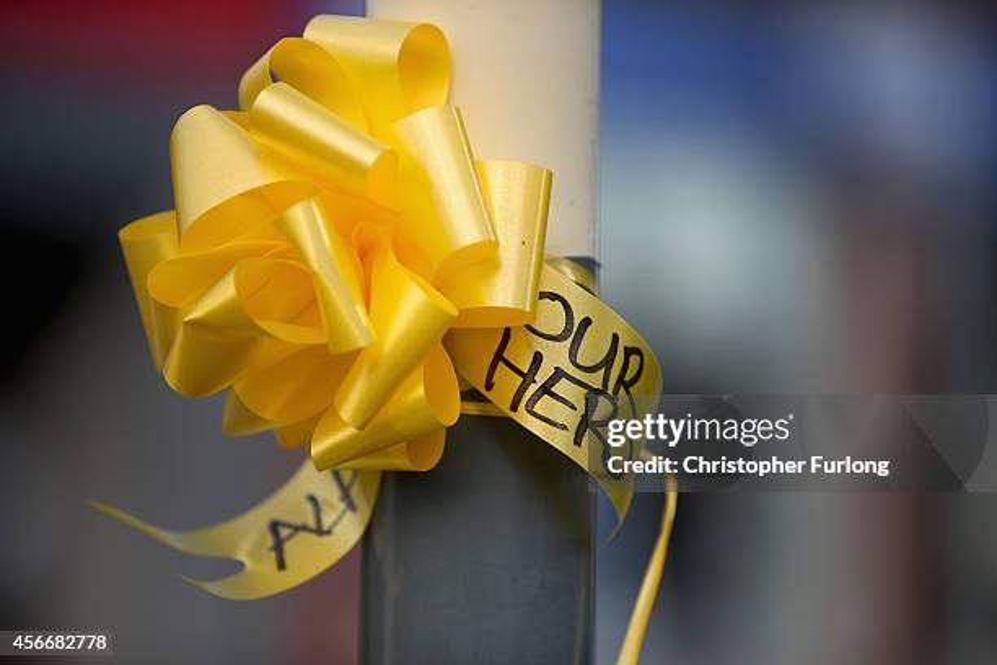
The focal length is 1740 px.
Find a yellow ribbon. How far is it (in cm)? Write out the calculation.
Location: (362, 290)
Endpoints: (274, 46), (430, 466)
Size in pixels = √((430 - 274)² + (466 - 46)²) = 448 px
Real size ≈ 13.3 cm
Distance from the camera = focal length × real size / size in pixels = 1740 × 13.3 / 448 = 51.7 cm
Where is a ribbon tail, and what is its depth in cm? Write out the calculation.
Location: (279, 533)
Endpoints: (93, 507), (373, 507)
Size in pixels = 373 - 93 = 280 px
Real size ≈ 9.7 cm
Distance from the camera = focal length × real size / size in pixels = 1740 × 9.7 / 280 = 60.3 cm
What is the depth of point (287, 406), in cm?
53.3
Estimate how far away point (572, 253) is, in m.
0.539
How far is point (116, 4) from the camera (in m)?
0.745
